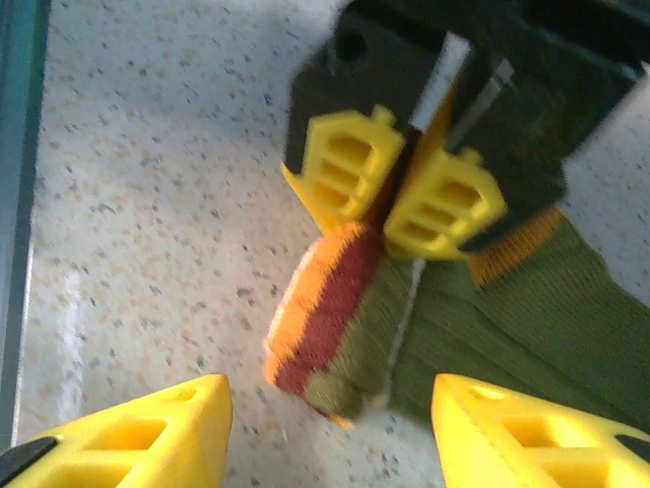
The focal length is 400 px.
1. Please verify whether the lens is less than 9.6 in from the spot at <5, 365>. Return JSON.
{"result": true}
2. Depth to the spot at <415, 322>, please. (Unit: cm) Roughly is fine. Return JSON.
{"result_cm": 14}
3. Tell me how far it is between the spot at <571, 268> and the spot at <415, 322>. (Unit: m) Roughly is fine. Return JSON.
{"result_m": 0.07}
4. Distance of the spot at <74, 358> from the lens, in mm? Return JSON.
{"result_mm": 122}
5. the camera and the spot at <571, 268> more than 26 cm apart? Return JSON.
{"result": false}
